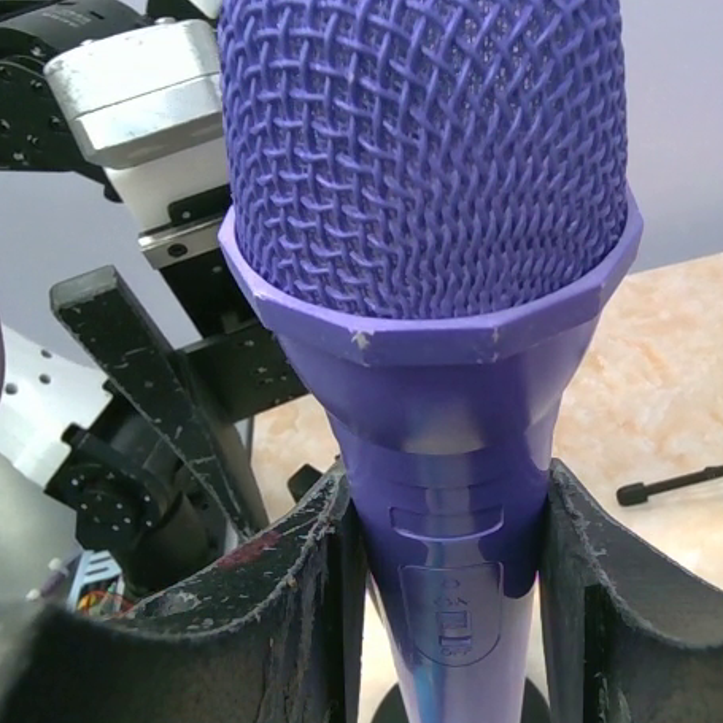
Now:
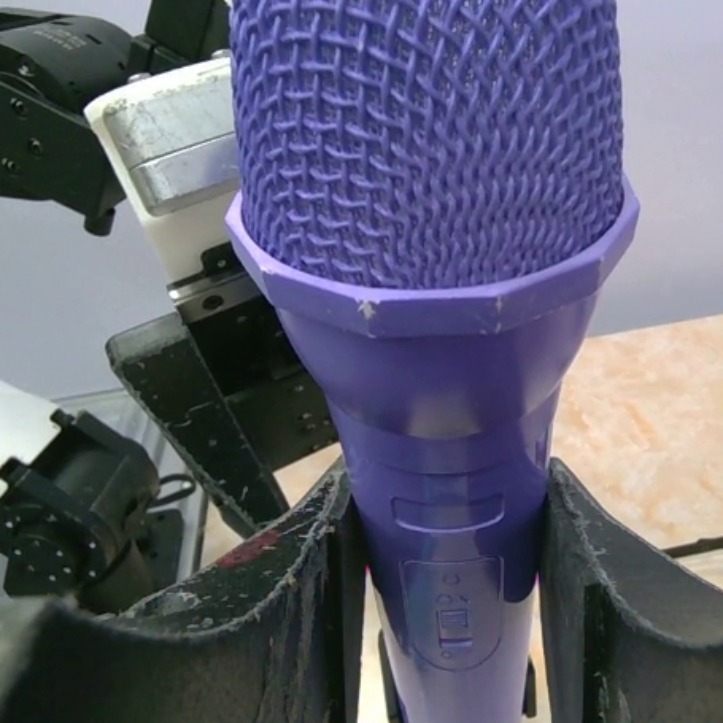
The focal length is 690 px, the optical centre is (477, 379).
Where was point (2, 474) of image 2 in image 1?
[65, 438]
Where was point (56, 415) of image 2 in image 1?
[107, 384]
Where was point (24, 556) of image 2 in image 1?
[90, 510]
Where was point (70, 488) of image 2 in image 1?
[124, 449]
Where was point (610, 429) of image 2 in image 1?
[625, 368]
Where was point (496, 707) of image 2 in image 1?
moved
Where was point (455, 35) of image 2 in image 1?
moved
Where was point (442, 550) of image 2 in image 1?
moved
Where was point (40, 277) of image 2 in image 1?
[82, 258]
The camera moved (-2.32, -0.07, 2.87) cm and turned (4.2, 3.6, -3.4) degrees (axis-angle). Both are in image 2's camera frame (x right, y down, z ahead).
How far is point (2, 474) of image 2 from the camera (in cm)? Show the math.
Match in image 1: (65, 438)
Lens distortion: small
Corrected for the turn = (65, 438) rotated by (-4.2, -3.6, 3.4) degrees = (-4, 466)
Disparity in y = 466 - 474 = -8 px, too small to triangulate
Depth ~ 35.8 cm
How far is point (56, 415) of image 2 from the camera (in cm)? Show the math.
Match in image 1: (107, 384)
Lens distortion: small
Corrected for the turn = (107, 384) rotated by (-4.2, -3.6, 3.4) degrees = (47, 412)
Disparity in x = 47 - 56 = -9 px, too small to triangulate
Depth ~ 39.7 cm
